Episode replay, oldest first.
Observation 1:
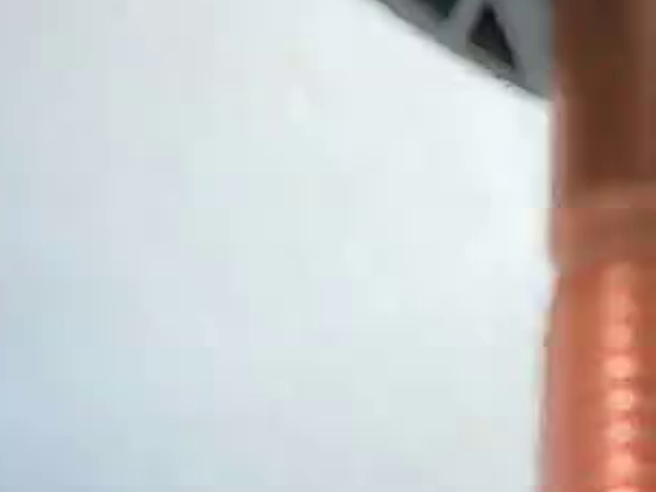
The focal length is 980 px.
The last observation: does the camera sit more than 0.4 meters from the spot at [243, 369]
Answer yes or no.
No.

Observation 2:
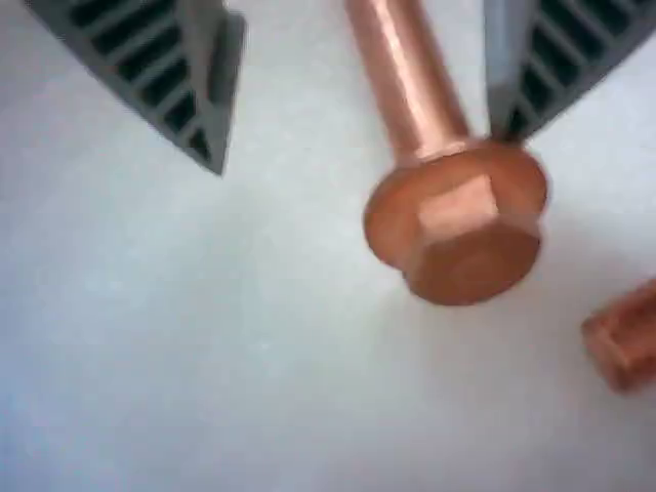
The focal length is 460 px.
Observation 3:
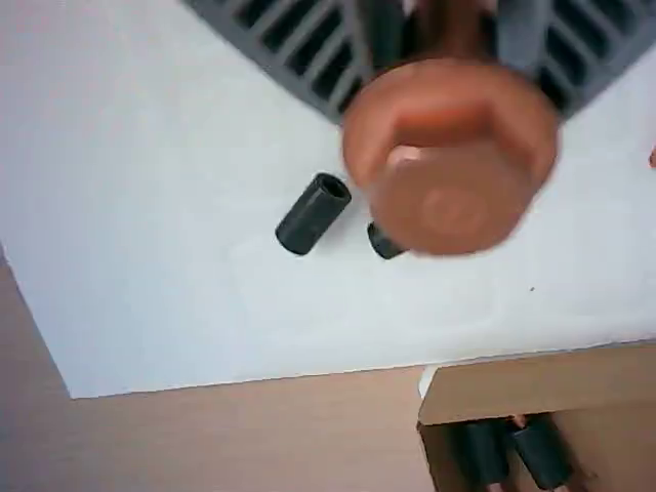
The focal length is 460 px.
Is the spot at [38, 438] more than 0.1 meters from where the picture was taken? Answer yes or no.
Yes.

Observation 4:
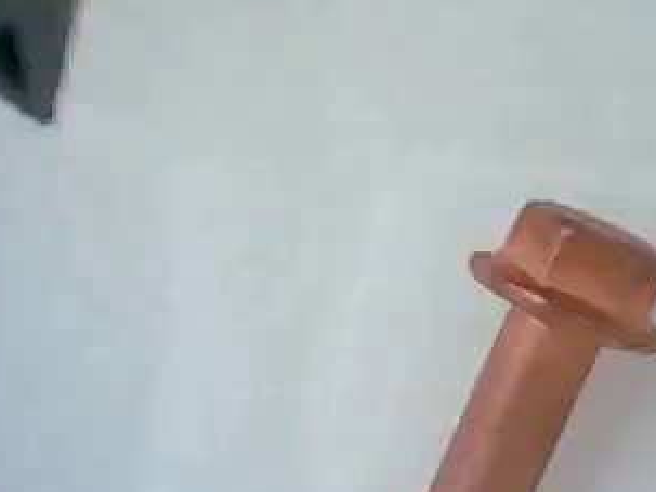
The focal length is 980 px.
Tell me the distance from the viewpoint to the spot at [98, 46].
0.221 meters.

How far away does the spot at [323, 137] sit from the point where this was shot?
0.215 meters.

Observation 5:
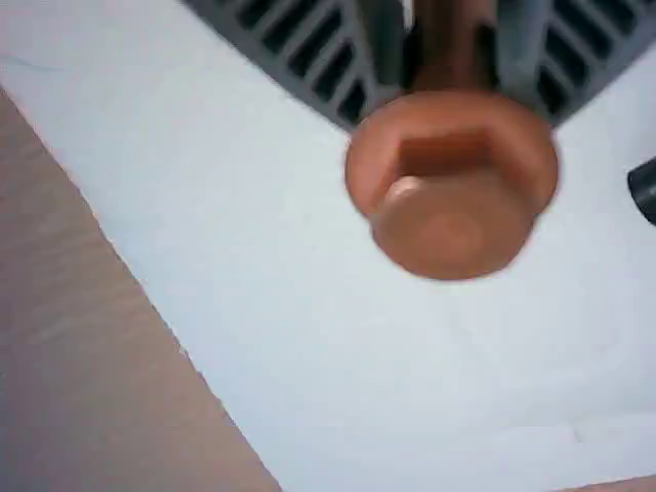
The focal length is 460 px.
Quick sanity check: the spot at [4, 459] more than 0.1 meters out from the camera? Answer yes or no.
Yes.

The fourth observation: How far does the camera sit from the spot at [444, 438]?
0.208 meters.

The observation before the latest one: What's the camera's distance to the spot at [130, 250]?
0.217 meters.

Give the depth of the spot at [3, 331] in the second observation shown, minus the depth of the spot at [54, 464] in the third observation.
-0.156 meters.

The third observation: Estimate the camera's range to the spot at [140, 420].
0.323 meters.

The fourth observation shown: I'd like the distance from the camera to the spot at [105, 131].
0.219 meters.

